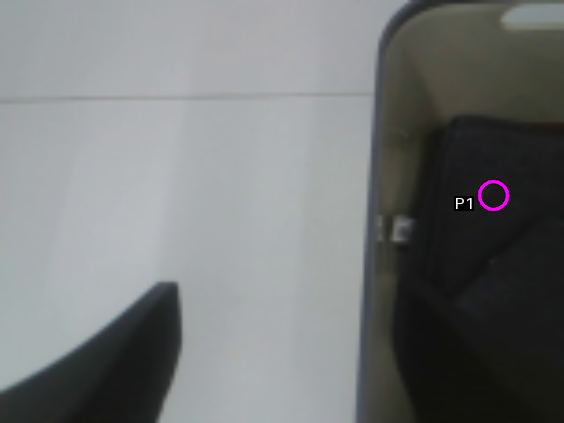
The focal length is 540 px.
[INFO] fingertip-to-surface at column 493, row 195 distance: 15.1 inches
